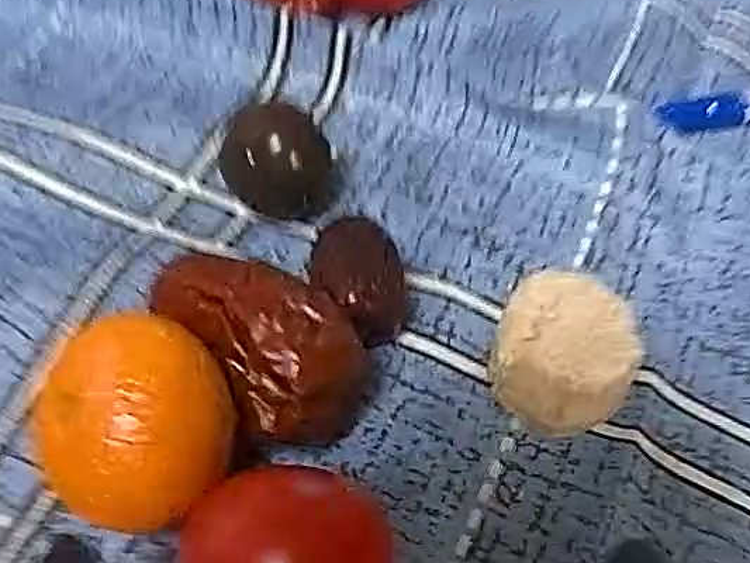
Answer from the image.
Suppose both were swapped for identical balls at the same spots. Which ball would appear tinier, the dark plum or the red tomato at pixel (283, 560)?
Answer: the dark plum
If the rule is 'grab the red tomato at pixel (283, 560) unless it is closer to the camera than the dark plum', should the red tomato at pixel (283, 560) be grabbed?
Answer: no
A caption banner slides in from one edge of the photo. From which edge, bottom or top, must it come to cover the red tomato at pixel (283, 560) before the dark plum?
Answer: bottom
